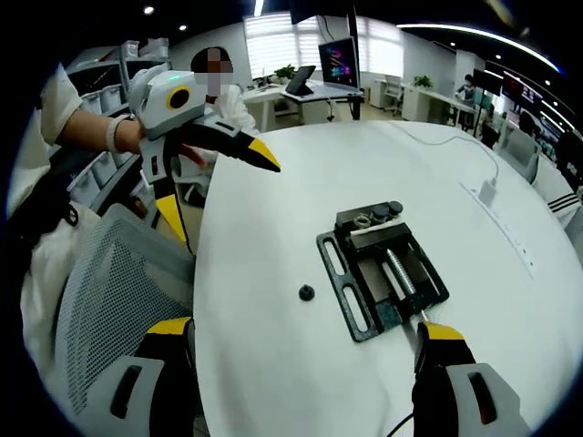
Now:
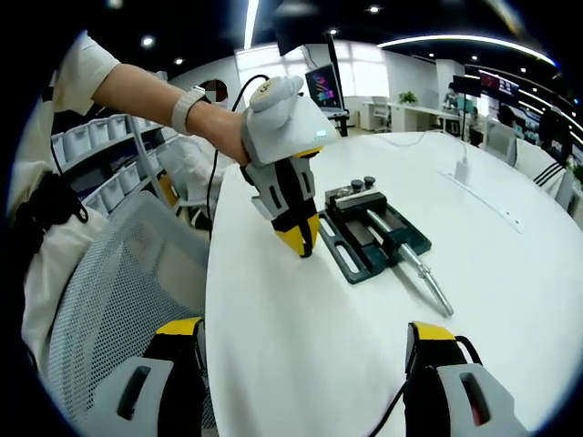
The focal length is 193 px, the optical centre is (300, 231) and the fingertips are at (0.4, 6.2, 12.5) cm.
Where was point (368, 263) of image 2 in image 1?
[379, 323]
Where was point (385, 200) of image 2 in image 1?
[409, 234]
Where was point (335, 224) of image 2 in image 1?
[345, 256]
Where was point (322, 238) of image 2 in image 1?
[329, 277]
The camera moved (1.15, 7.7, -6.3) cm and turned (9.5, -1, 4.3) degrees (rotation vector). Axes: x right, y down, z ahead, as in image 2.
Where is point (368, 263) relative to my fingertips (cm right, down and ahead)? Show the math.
Same point in image 1: (379, 323)
Lens distortion: too large to triangulate
Depth by eye ≈ 21.6 cm
Right of the camera ≈ 8.0 cm
Down from the camera ≈ 3.8 cm
From the fingertips = (right, down, depth) - fingertips = (8.0, 3.8, 21.6) - (0.4, 6.2, 12.5) = (7.6, -2.4, 9.1) cm
If I closed now, would that point be between the fingertips? no
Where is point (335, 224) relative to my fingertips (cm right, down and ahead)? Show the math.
Same point in image 1: (345, 256)
Lens distortion: small
Without the rotation = (345, 256) rotated by (-9.5, 1, -4.3) degrees = (353, 286)
Parallax in y = 286 - 224 = 62 px
Pixels from centre = 286 - 231 = 55 px
Depth = (focal length · move down - pixels from centre · move ahead) / parallax = (193 · 7.7 - 55 · (-6.3)) / 62 = (1486.1 - (-346.5)) / 62 = 1832.6 / 62 = 29.6 cm
Right of the camera = (x - centre x) · depth / focal length = (335 - 300) · 29.6 / 193 = 5.4 cm
Down from the camera = (y - centre y) · depth / focal length = (224 - 231) · 29.6 / 193 = -1.1 cm
From the fingertips = (right, down, depth) - fingertips = (5.4, -1.1, 29.6) - (0.4, 6.2, 12.5) = (5.0, -7.3, 17.1) cm
If I closed now, would that point be between the fingertips? no
